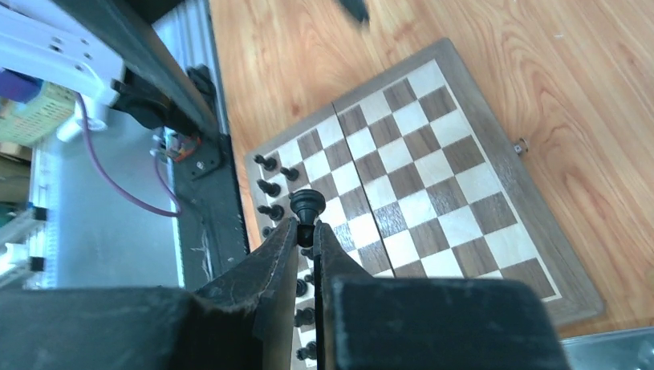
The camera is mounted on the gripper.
I wonder if pixel (x=534, y=210) is further away from the camera than pixel (x=288, y=21). Return a boolean. -> False
I need to know: is pixel (x=278, y=247) over 6.9 centimeters from the camera? Return a boolean. -> True
Which has the larger distance to the camera, pixel (x=201, y=167) or pixel (x=23, y=107)? -> Pixel (x=23, y=107)
What's the distance from my viewpoint to pixel (x=53, y=96) (cm)? Roughly is fine. -> About 72 centimeters
distance from camera to pixel (x=201, y=282) (cm)? Roughly is fine. -> About 47 centimeters
Determine the distance from pixel (x=53, y=96) to pixel (x=201, y=282). (Unit: cm) Roughly is fine. -> About 58 centimeters
